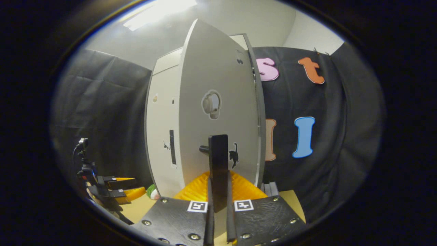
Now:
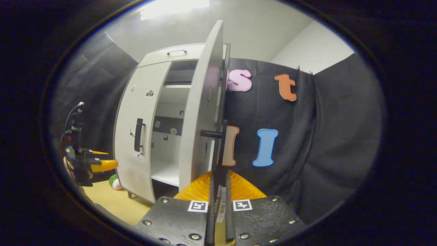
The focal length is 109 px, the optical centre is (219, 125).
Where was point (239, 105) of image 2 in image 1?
[272, 95]
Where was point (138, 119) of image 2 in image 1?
[170, 131]
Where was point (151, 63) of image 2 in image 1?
[164, 69]
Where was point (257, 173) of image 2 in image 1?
[298, 164]
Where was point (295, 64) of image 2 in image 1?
[310, 46]
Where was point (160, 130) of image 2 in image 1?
hidden
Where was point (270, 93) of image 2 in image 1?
[299, 78]
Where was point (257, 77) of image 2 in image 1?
[281, 64]
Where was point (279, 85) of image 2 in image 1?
[305, 69]
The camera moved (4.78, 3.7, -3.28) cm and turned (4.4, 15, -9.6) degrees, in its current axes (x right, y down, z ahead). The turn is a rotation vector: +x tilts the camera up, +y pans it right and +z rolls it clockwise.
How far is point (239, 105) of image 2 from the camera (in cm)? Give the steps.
Same point in image 1: (272, 95)
Lens distortion: too large to triangulate
Estimated depth ~ 72.0 cm
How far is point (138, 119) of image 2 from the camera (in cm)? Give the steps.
Same point in image 1: (170, 131)
Lens distortion: too large to triangulate
Estimated depth ~ 34.1 cm
